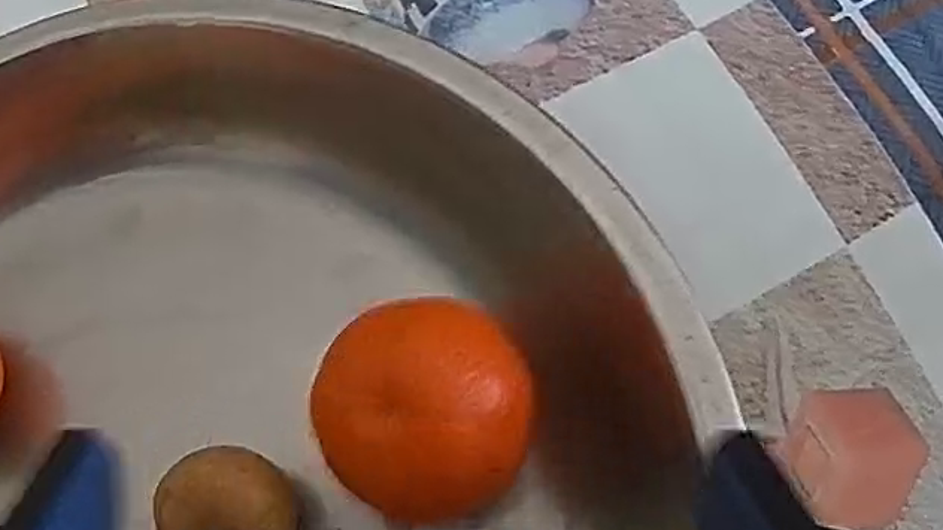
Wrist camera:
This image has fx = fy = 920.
**Question:** please estimate depth for the small tan fruit at <227, 514>
Report lengths in centimetres.
**Answer:** Around 15.3cm.

**Question:** Estimate the orange at <425, 405>'s real width, not how big it looks in the image. Report lengths in centimetres.
**Answer:** roughly 3.8cm

**Question:** Need depth of the orange at <425, 405> from the camera. Report lengths in centimetres.
**Answer:** Estimated at 14.6cm.

**Question:** How far are the small tan fruit at <227, 514> and the orange at <425, 405> from each other? Report lengths in centimetres.
**Answer:** Estimated: 4.2cm.

